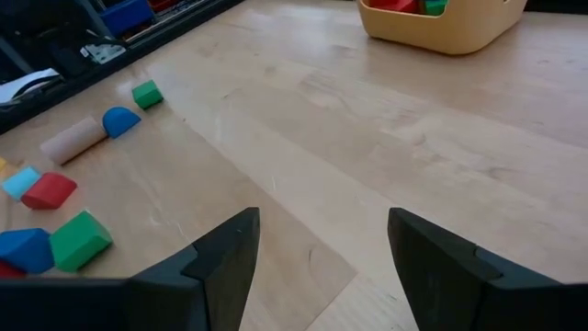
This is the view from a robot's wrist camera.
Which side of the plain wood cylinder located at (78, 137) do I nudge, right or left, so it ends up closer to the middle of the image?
left
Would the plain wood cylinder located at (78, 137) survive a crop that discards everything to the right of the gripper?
yes
